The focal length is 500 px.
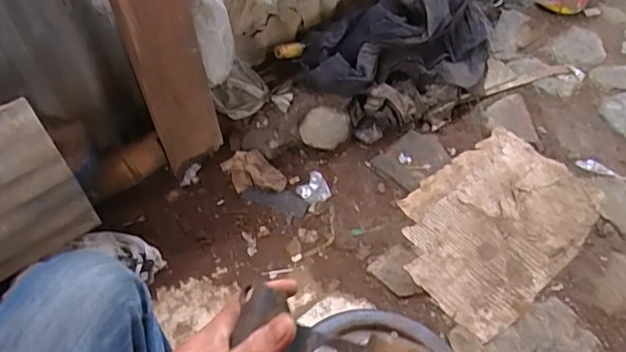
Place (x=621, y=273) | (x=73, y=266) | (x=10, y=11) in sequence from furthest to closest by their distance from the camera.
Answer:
(x=621, y=273) > (x=10, y=11) > (x=73, y=266)

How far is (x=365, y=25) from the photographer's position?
3.439 ft

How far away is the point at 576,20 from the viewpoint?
1.38m

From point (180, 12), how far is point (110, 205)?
446 millimetres

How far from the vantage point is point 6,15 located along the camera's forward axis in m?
0.76

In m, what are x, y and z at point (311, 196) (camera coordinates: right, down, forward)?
(-0.003, 0.041, 1.027)

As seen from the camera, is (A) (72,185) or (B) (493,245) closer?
(A) (72,185)

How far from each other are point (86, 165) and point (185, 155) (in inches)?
7.29

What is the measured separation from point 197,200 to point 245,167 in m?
0.12

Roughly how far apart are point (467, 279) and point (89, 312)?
2.260ft

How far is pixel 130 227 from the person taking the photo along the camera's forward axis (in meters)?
1.02

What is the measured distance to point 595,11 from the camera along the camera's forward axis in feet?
4.59

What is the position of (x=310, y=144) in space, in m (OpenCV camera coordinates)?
(-0.004, -0.067, 1.073)

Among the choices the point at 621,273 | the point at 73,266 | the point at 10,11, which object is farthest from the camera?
the point at 621,273

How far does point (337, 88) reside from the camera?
40.95 inches

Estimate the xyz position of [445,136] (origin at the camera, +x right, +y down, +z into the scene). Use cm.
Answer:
(29.5, -8.9, 111.9)

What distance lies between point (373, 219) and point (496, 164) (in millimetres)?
287

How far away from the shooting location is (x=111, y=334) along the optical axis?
0.36 metres

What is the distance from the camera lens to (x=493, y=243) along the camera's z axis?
3.042 feet

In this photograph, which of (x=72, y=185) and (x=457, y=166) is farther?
(x=457, y=166)

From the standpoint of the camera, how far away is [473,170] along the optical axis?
1.04 metres

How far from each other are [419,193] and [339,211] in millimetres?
166

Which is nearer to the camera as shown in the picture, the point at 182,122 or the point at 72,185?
the point at 72,185
